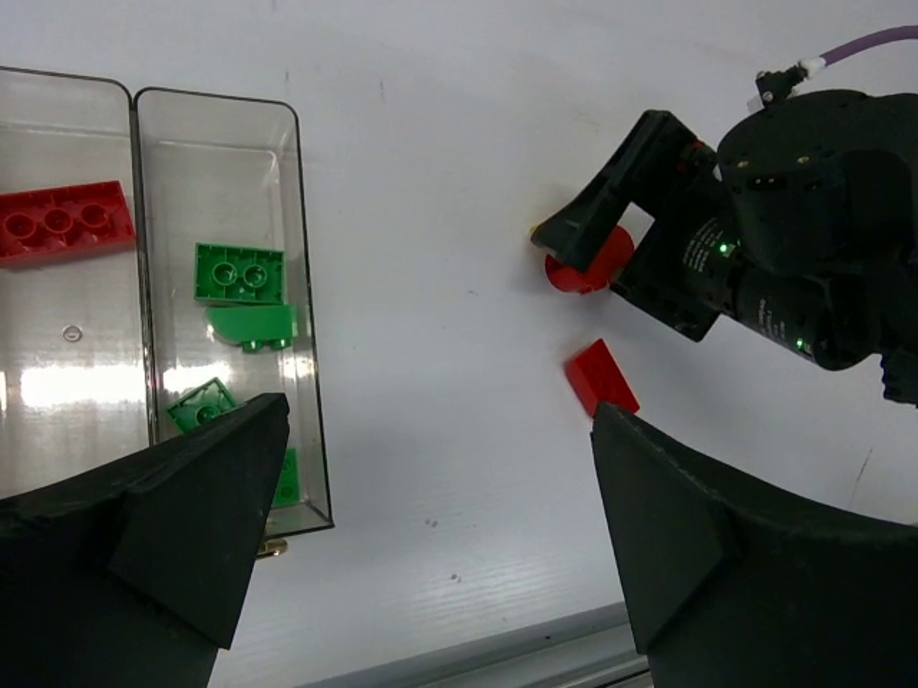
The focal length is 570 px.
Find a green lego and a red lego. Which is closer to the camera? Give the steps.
Green lego: at (231, 273), depth ≈ 31.9 cm
Red lego: at (62, 222), depth ≈ 28.8 cm
Comparison: 28.8 < 31.9
Answer: red lego
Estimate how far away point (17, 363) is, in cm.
28.7
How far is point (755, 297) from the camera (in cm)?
27.8
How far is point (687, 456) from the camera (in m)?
0.102
